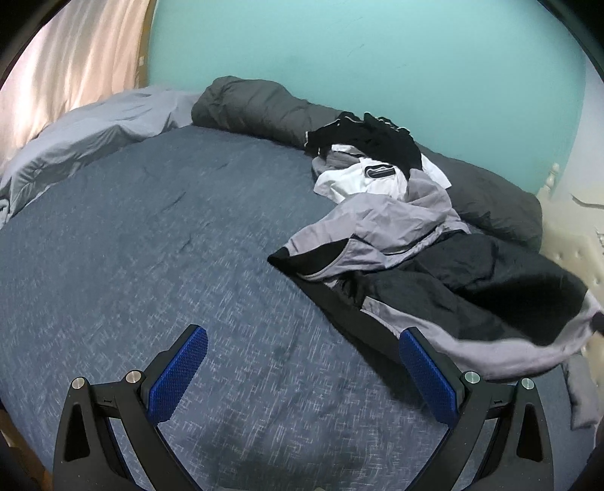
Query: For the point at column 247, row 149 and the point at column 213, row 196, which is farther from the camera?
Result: The point at column 247, row 149 is further.
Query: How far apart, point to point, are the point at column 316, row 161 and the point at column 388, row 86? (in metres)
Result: The distance is about 0.639 metres.
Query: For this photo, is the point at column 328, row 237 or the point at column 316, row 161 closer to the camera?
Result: The point at column 328, row 237 is closest.
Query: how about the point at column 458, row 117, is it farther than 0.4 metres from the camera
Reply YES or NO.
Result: YES.
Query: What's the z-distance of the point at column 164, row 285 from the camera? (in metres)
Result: Its depth is about 0.300 metres.
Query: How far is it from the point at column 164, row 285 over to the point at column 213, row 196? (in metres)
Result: It comes to 0.274 metres.
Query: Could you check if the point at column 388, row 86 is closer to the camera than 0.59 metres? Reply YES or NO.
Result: NO.
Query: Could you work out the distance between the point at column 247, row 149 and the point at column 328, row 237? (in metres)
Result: Somewhere around 0.575 metres.
